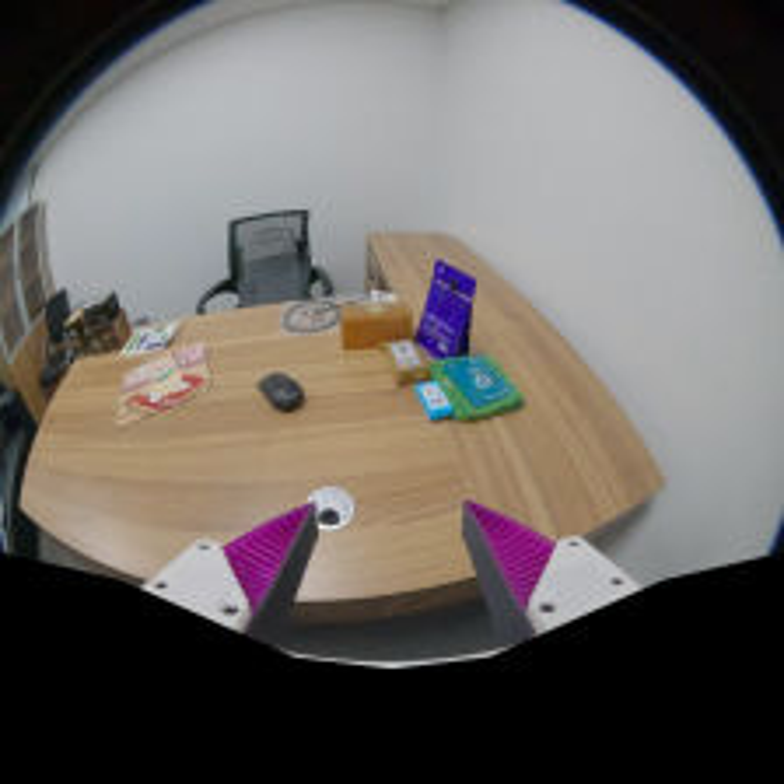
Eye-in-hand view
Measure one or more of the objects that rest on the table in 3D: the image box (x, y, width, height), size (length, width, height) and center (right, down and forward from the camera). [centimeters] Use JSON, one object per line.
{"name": "black computer mouse", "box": [259, 371, 45, 42], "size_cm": [9.2, 5.6, 3.3], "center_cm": [-20.2, 0.1, 53.3]}
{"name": "small blue box", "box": [416, 382, 39, 38], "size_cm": [7.4, 4.7, 2.2], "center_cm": [7.5, 2.0, 54.8]}
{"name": "green packet", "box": [430, 354, 95, 66], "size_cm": [14.0, 14.0, 3.5], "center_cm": [16.2, -0.9, 57.7]}

